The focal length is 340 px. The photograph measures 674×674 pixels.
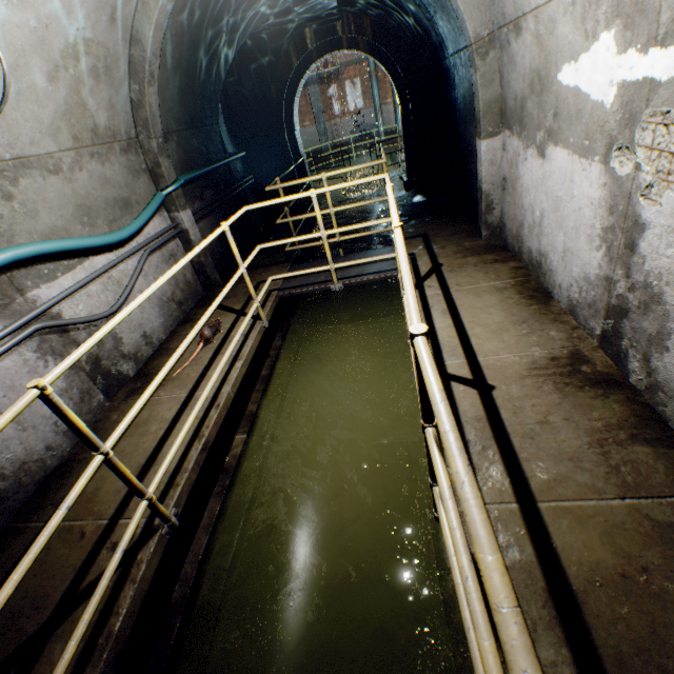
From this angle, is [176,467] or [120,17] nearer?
[176,467]

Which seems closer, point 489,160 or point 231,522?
point 231,522

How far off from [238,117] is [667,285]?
10.0m

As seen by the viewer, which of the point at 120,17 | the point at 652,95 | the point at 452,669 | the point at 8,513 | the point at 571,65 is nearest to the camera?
the point at 652,95

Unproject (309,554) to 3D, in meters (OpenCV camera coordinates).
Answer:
(-0.23, 1.83, 2.83)

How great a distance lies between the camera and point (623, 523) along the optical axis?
5.46 feet

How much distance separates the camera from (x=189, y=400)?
329cm

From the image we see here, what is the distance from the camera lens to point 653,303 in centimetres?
199

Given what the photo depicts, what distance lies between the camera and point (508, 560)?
165cm

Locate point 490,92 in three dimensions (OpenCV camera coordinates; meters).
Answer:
(1.72, -2.75, 3.79)

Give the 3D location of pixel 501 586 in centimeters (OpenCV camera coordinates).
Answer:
(29, 43, 58)

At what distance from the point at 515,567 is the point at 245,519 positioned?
2336 millimetres

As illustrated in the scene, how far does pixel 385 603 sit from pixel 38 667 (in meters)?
2.03

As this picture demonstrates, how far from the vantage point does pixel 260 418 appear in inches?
161

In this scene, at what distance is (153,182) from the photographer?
15.3 ft

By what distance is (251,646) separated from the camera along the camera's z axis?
2414mm

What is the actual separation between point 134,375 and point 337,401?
2414 millimetres

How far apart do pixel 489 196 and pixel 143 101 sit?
14.7ft

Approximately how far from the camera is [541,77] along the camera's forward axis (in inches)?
110

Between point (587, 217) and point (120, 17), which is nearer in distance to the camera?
point (587, 217)

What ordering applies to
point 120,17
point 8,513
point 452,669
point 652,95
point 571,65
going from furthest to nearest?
point 120,17, point 8,513, point 571,65, point 452,669, point 652,95

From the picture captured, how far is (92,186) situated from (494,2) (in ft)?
14.6

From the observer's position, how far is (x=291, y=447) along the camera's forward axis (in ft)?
12.5
